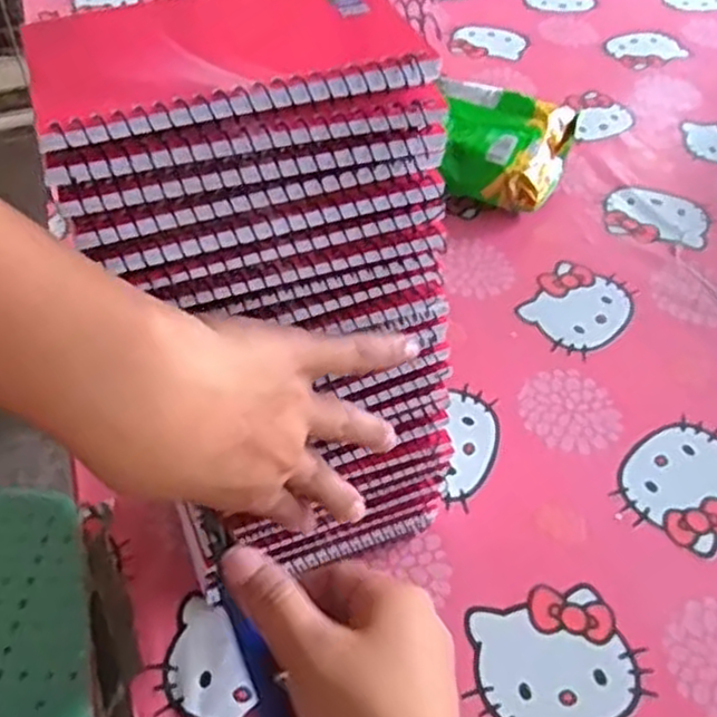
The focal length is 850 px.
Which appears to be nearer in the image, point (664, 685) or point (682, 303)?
point (664, 685)

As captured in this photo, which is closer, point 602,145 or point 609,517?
point 609,517

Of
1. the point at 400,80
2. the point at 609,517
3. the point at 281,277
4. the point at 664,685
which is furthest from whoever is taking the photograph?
the point at 609,517

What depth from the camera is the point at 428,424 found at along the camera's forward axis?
424 millimetres

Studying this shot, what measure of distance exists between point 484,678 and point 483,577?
5.6 cm

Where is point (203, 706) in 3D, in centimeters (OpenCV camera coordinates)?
(-7.5, 16.8, 41.9)

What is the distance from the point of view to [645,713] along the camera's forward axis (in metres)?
0.42

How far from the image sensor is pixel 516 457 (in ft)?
1.71

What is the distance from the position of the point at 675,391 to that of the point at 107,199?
40.7cm

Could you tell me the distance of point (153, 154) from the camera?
26.6cm

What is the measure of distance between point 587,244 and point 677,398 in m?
0.16

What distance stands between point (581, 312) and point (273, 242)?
1.177 ft

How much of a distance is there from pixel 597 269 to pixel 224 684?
39.6 centimetres

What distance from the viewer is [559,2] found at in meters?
0.95

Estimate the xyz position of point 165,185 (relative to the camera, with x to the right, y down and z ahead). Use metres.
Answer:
(-0.063, -0.056, 0.275)

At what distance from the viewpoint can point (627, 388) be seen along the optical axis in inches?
21.92

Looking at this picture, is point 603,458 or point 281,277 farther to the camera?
point 603,458

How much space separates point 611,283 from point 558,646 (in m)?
0.29

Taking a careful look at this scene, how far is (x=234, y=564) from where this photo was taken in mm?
345

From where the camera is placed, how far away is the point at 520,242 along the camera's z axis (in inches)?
26.07

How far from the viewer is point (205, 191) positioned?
0.28m

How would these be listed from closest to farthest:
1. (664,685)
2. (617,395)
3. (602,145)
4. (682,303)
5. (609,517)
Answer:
(664,685)
(609,517)
(617,395)
(682,303)
(602,145)

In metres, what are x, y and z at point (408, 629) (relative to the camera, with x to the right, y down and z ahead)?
(0.019, 0.101, 0.323)
